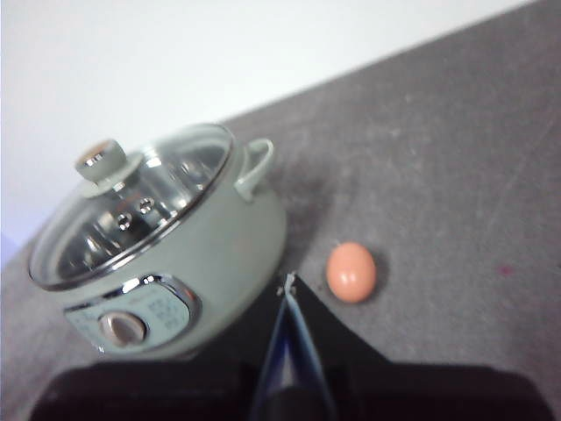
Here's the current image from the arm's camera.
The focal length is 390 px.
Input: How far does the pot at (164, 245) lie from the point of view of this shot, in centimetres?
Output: Depth: 31.7 centimetres.
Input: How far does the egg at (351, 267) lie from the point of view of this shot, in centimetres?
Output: Depth: 33.8 centimetres.
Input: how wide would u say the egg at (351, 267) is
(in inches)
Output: The egg at (351, 267): about 1.7 inches.
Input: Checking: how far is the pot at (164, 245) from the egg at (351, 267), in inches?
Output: 6.2 inches
